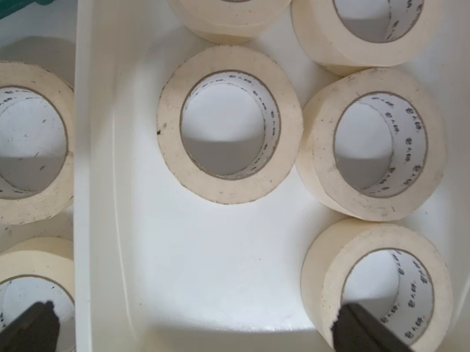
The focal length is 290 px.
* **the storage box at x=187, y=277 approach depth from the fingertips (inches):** 4.8
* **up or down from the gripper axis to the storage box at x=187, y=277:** down
